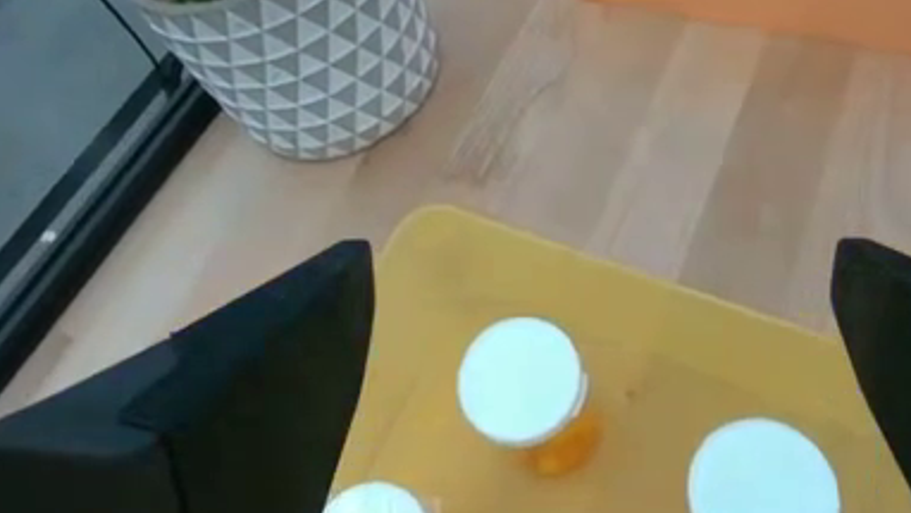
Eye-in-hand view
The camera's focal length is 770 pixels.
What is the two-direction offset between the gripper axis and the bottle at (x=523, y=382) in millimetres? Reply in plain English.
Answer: Move 16mm left and 115mm down to align with the bottle at (x=523, y=382).
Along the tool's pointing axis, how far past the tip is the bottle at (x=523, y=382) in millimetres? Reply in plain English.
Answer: 127mm or so.
